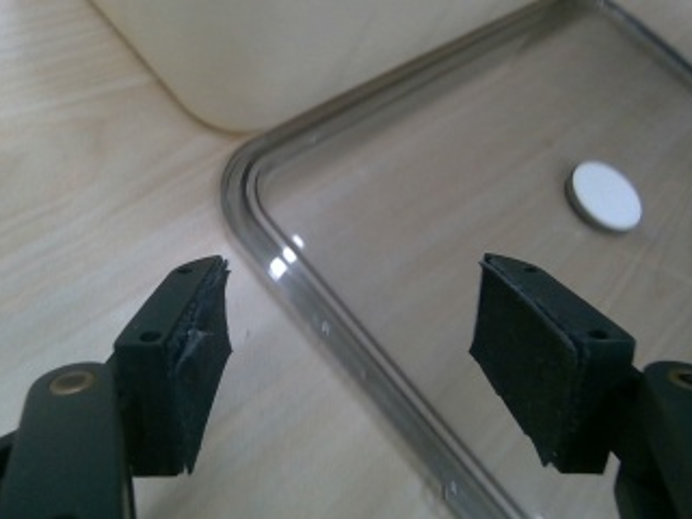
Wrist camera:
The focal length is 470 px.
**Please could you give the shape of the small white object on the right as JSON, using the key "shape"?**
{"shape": "round"}

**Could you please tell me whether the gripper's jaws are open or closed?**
Open, with a gap between them

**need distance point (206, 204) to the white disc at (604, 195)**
17.6 cm.

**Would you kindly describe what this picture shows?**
Two black gripper jaws reach over a pale wood-grain surface, where a small white disc lies within the rim of a clear plastic tray or lid, with a cream-coloured object behind.

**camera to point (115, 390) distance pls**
6.5 cm.

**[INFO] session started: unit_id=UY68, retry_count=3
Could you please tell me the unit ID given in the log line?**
The unit ID in the log line is UY68.

